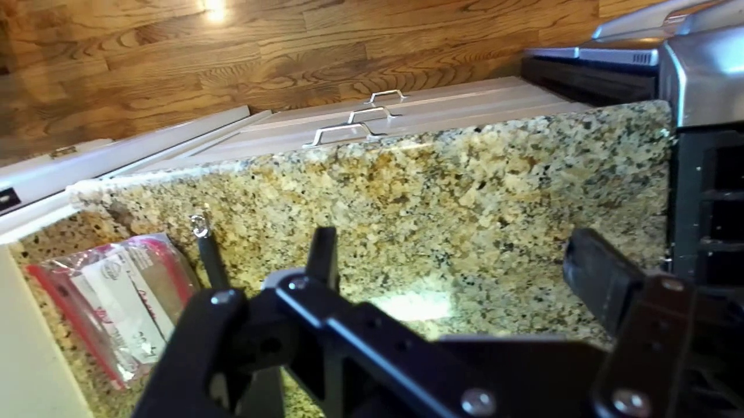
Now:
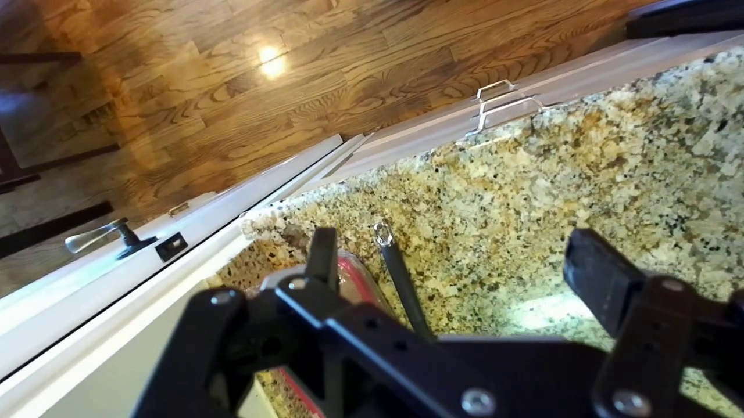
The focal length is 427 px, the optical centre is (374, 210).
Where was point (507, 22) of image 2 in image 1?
[421, 32]
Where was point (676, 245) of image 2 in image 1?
[442, 276]
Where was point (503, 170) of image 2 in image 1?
[309, 189]
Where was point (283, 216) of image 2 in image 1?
[110, 192]
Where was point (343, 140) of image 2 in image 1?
[249, 113]
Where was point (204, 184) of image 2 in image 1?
[101, 129]
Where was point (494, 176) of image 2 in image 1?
[302, 192]
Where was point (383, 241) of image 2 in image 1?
[200, 233]
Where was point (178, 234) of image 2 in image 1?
[9, 190]
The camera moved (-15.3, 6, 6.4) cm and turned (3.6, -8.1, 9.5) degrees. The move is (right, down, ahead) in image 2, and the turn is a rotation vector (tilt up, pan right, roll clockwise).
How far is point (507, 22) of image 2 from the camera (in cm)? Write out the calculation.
In image 1: (421, 32)
Lens distortion: small
Without the rotation = (421, 32) rotated by (-3.6, 8.1, -9.5) degrees = (453, 49)
Disparity in x = 453 - 507 = -54 px
Pixels from centre = 453 - 374 = 79 px
Depth = (focal length · move right - pixels from centre · move ahead) / disparity = (427 · (-15.3) - 79 · 6.4) / (-54) = (-6533.1 - 505.6) / (-54) = -7038.7 / (-54) = 130.3 cm
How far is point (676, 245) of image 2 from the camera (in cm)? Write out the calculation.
In image 1: (442, 276)
Lens distortion: small
Without the rotation = (442, 276) rotated by (-3.6, 8.1, -9.5) degrees = (520, 289)
Disparity in x = 520 - 676 = -156 px
Pixels from centre = 520 - 374 = 146 px
Depth = (focal length · move right - pixels from centre · move ahead) / disparity = (427 · (-15.3) - 146 · 6.4) / (-156) = (-6533.1 - 934.4) / (-156) = -7467.5 / (-156) = 47.9 cm
